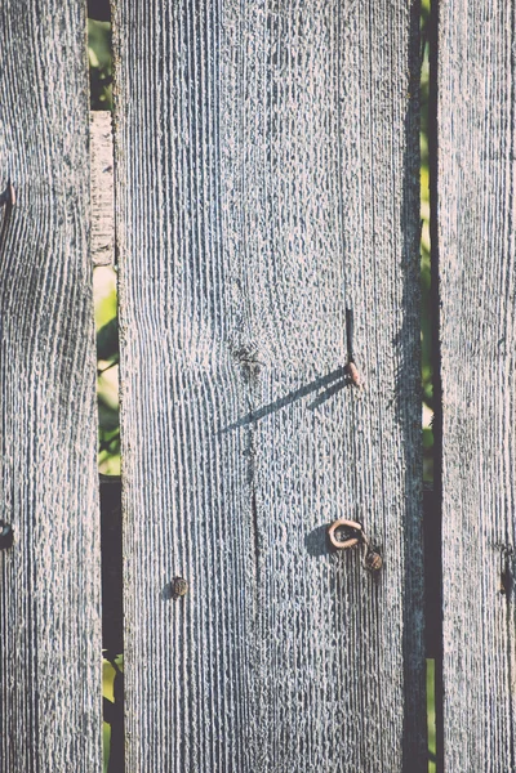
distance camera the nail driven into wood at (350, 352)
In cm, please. 52.5 centimetres from the camera.
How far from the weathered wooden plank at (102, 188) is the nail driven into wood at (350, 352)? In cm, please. That's roughly 13.4 centimetres.
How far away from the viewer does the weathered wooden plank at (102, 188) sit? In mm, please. Close to 522 millimetres.
